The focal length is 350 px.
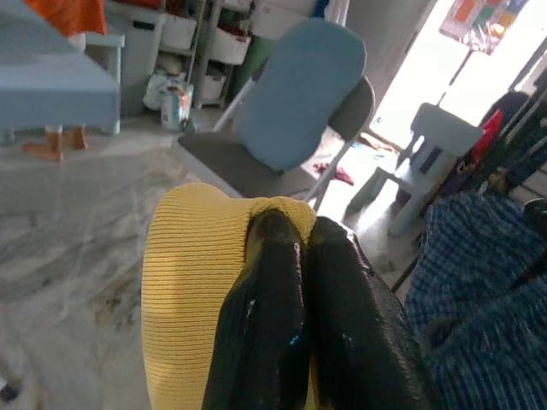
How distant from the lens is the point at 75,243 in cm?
104.3

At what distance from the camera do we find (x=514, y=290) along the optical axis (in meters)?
0.518

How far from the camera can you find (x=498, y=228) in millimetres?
557

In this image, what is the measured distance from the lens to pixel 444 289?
2.003 feet

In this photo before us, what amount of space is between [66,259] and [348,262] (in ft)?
3.681

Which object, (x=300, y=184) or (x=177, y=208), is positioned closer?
(x=177, y=208)

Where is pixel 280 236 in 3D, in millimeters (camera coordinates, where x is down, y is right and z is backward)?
(7, 1, -78)

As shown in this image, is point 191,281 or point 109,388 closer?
point 191,281

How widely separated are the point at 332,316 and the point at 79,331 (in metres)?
0.995

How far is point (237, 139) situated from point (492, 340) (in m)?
0.819

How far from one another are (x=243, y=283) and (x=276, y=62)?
1026 mm

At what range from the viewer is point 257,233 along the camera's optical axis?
0.278 feet

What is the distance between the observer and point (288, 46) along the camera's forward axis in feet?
3.243

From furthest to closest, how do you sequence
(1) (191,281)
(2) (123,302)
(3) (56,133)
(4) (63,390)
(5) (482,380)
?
(3) (56,133) → (2) (123,302) → (4) (63,390) → (5) (482,380) → (1) (191,281)

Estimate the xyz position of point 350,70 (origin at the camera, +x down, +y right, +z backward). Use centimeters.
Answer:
(-36.3, 19.6, -92.9)

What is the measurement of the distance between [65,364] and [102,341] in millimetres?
87

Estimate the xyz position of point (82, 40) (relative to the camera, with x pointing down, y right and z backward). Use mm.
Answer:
(-563, -664, -1174)

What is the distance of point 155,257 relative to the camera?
10.2cm

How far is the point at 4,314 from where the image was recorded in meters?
0.836

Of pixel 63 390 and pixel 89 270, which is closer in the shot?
pixel 63 390

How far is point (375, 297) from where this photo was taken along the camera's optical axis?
2.47 inches

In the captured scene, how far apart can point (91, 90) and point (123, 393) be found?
734mm

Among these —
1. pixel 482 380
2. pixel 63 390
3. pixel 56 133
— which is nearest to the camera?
pixel 482 380
